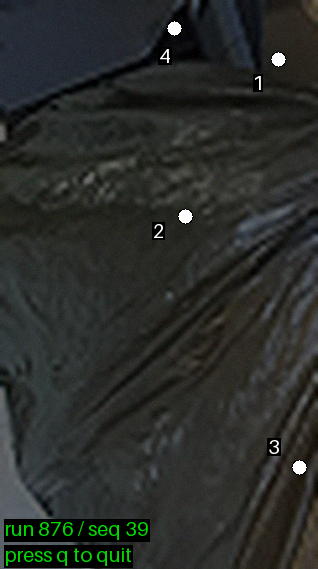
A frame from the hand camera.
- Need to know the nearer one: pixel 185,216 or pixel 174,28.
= pixel 185,216
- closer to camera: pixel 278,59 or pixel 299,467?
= pixel 299,467
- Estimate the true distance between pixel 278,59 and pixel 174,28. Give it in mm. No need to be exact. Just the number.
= 263
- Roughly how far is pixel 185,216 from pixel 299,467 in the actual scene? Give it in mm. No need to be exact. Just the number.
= 81
